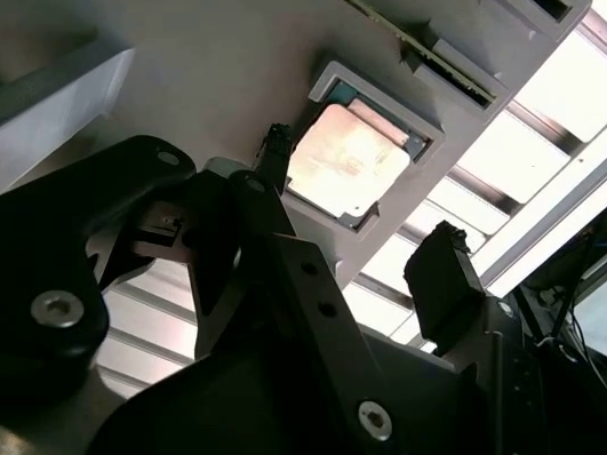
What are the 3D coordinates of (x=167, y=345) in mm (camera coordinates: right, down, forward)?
(-86, 75, 292)

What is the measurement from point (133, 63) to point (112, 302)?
14.6 cm

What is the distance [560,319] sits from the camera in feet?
3.204

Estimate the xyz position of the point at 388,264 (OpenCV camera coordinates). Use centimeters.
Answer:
(4.7, 2.0, 24.8)

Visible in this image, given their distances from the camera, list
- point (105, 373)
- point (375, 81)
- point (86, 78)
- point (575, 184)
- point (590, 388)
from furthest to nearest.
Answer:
point (105, 373) → point (575, 184) → point (375, 81) → point (86, 78) → point (590, 388)

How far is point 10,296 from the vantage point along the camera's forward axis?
62 mm

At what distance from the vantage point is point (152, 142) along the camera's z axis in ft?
0.356

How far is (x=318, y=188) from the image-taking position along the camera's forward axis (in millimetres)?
199

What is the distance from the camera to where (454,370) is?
9.1 centimetres

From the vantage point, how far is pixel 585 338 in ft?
4.168

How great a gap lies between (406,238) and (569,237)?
0.284 ft

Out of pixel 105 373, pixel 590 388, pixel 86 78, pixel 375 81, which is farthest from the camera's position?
pixel 105 373

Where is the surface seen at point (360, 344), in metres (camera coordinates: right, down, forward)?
(0.010, 0.019, 0.075)

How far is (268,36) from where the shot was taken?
17.8 cm

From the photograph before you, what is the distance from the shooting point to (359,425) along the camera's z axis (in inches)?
2.39

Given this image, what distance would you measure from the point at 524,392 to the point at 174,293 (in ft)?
0.715

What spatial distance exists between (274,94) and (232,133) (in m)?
0.026

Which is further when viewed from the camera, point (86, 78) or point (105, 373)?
point (105, 373)

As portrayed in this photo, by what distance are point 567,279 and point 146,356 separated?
1.262 metres

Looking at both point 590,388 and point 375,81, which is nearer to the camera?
point 590,388

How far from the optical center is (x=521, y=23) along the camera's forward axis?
0.552ft

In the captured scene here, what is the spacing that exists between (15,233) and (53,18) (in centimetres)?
14.6

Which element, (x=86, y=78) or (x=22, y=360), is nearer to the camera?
(x=22, y=360)
